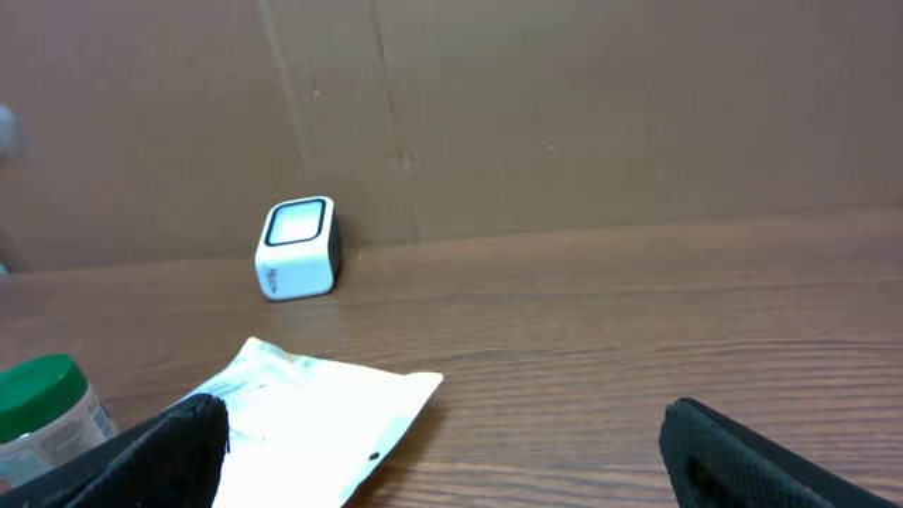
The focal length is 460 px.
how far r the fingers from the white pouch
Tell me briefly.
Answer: It's 26.6 cm.
